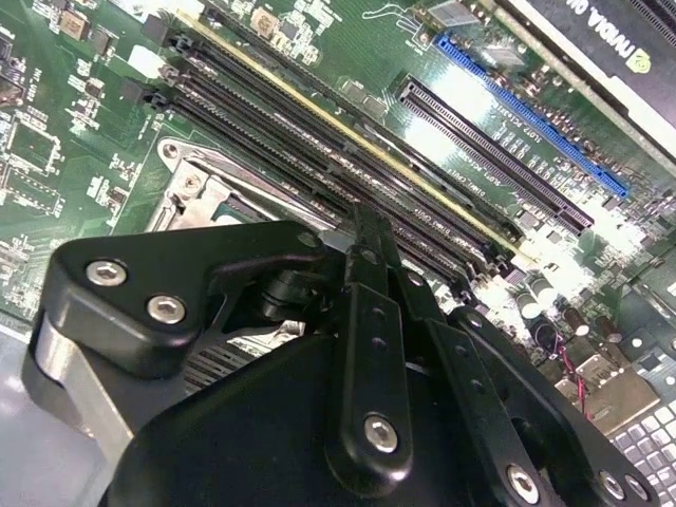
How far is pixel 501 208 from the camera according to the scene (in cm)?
16.9

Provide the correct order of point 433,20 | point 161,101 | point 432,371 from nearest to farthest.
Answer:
point 432,371
point 433,20
point 161,101

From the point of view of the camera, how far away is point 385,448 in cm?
6.1

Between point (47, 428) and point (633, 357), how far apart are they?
0.845ft

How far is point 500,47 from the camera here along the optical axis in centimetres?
9.3

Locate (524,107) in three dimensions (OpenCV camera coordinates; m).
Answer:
(0.062, -0.048, 0.137)

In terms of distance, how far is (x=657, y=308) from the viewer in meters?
0.17

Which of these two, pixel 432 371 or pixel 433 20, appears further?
pixel 433 20

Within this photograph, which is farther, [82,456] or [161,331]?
[82,456]

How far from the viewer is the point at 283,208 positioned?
0.17m

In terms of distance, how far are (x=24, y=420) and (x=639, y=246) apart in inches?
10.65

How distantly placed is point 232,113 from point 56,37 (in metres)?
0.07

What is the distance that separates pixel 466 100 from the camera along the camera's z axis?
0.489 ft

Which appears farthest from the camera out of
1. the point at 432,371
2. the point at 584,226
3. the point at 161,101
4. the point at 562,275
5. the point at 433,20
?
the point at 562,275

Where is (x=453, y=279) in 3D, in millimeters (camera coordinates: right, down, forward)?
(50, 12, 180)

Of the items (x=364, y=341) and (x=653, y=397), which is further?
(x=653, y=397)

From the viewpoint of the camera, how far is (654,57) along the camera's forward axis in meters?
0.08

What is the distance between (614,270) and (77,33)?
22.9cm

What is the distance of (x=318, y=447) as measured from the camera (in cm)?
6.4

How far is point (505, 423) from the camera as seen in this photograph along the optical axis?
3.03 inches

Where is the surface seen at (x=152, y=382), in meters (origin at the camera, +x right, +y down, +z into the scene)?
(-0.031, 0.022, 0.069)

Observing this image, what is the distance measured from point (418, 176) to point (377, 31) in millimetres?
53
